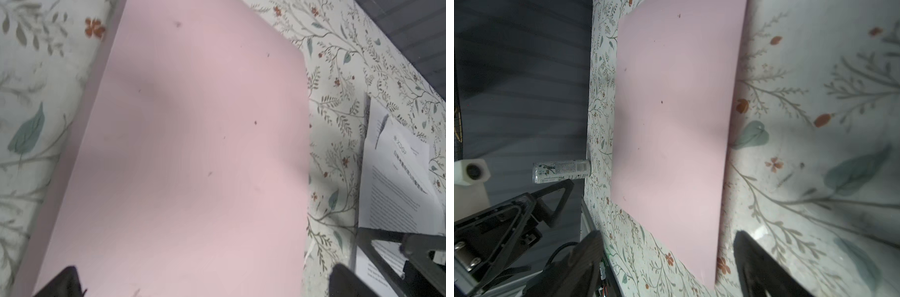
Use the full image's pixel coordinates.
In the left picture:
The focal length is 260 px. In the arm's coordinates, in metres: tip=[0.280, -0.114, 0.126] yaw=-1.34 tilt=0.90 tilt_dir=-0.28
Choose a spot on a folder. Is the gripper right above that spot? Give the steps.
Folder: pixel (194, 140)
Where the gripper would land: (123, 251)
Offset right in the picture ≈ 0.052 m
Offset up in the picture ≈ 0.076 m
Picture right, in the arm's axes = (cos(yaw), sin(yaw)) = (cos(-1.34), sin(-1.34)) = (0.229, -0.973)
Picture up, in the arm's axes = (-sin(yaw), cos(yaw)) = (0.973, 0.229)
Move = offset right × picture right + offset up × picture up = 0.052 × (0.229, -0.973) + 0.076 × (0.973, 0.229) = (0.086, -0.033) m
Goal = tip + move = (0.280, -0.114) + (0.086, -0.033) = (0.366, -0.147) m
Length of the move = √(0.086² + (-0.033)²) = 0.092 m
Lined up (within 0.02 m)? 0.092 ≥ 0.02, so no
